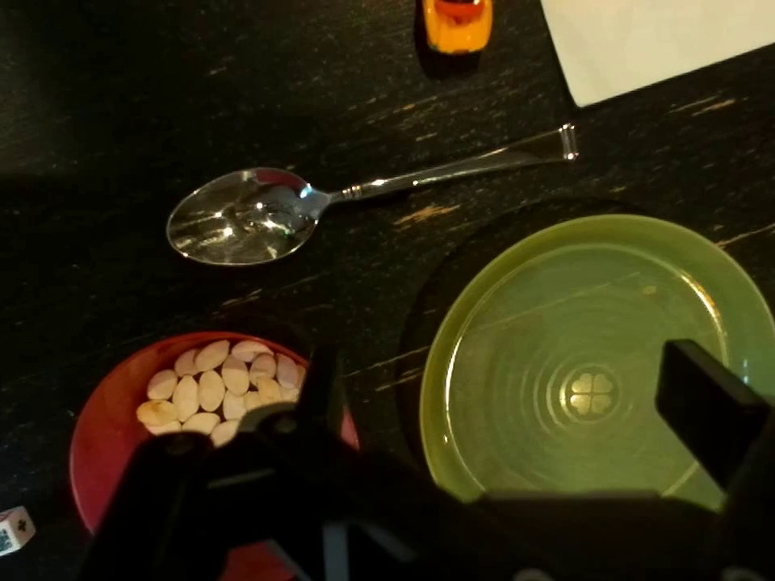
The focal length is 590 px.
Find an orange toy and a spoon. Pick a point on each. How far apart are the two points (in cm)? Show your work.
Orange toy: pixel (457, 27), depth: about 25.6 cm
Spoon: pixel (243, 217), depth: about 25.8 cm
Gap across the image: about 12.4 cm
Depth gap = 25.8 - 25.6 = 0.2 cm
Distance = sqrt(gap across the image^2 + depth gap^2) = sqrt(12.4^2 + 0.2^2) = 12.4 cm
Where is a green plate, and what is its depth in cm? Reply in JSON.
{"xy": [441, 388], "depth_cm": 29.7}
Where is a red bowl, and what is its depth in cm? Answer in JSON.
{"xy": [104, 452], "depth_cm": 26.2}
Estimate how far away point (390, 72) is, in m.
0.273
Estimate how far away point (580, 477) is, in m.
0.319
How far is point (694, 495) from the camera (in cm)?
32.5
